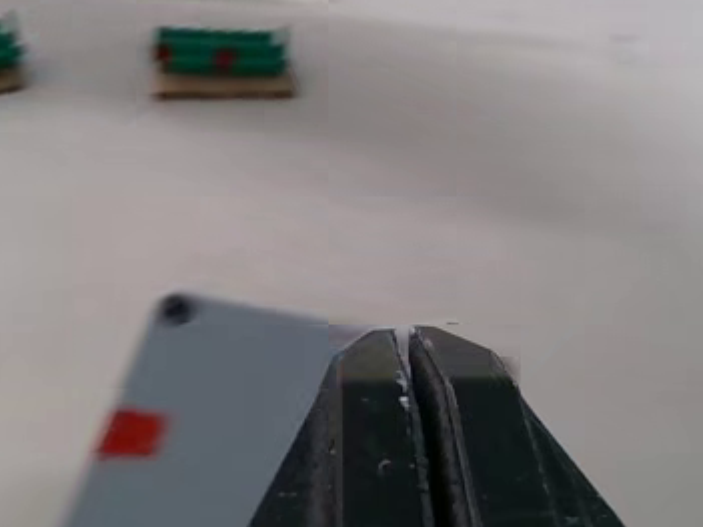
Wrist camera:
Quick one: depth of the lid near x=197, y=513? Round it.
Approximately 13 cm.
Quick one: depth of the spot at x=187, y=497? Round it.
Somewhere near 13 cm.
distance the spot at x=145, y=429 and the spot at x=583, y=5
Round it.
29 cm or so.
